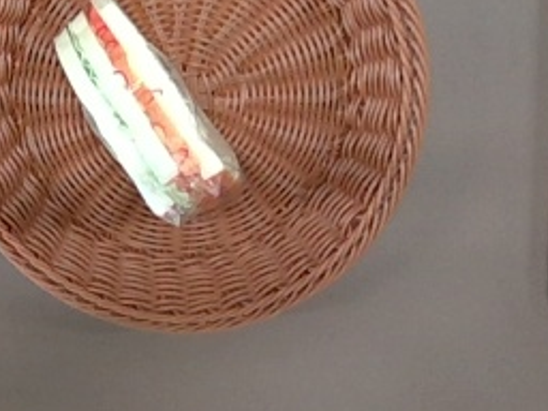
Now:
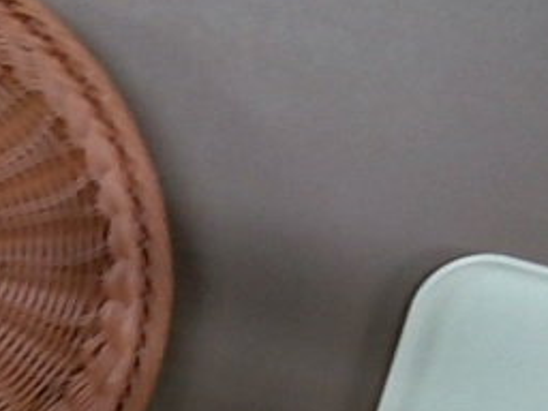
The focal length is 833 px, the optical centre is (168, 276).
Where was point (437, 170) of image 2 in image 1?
out of view
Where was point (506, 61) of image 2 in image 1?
out of view
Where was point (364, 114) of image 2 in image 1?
out of view
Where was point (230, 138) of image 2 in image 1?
out of view
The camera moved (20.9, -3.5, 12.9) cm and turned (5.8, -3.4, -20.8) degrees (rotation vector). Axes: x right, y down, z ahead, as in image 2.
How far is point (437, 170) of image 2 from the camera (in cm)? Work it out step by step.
Same point in image 1: out of view, so can't triangulate
Estimated depth ~ 37.9 cm
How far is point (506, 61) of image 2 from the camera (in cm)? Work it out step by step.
Same point in image 1: out of view, so can't triangulate
Estimated depth ~ 36.5 cm
